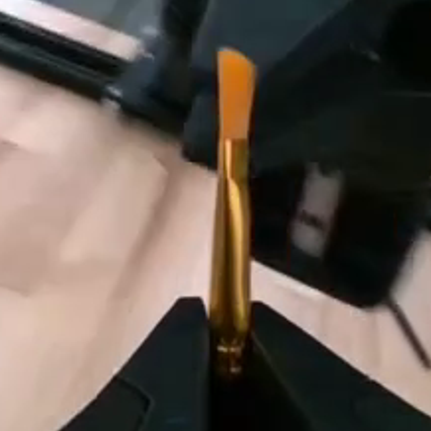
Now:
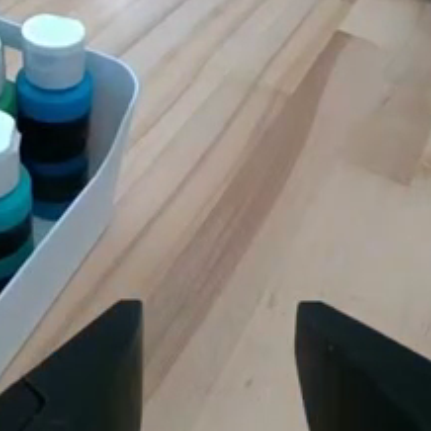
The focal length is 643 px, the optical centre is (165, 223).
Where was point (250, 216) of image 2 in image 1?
out of view
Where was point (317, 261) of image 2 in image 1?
out of view
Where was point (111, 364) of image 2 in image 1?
on the gripper
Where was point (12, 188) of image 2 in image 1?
out of view
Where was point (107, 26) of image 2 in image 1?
out of view
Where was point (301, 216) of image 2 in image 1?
out of view
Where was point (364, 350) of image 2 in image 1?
on the gripper
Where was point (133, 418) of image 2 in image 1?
on the gripper
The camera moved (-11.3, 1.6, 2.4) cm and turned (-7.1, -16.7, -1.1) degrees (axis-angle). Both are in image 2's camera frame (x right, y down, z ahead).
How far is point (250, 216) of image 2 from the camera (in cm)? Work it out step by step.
In image 1: out of view, so can't triangulate
Depth ~ 35.3 cm
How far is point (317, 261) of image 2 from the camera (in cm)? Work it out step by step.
In image 1: out of view, so can't triangulate
Depth ~ 33.5 cm
